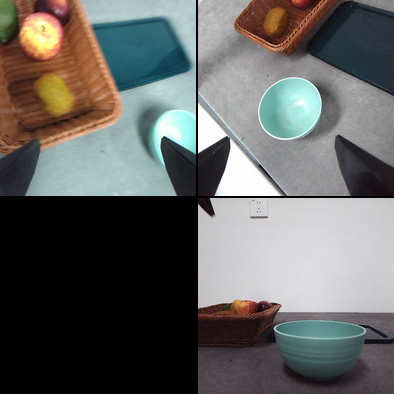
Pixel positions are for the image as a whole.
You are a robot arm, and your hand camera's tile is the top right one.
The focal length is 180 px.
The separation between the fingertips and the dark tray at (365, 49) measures 32.9 centimetres.
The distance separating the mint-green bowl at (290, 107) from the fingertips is 25.8 centimetres.
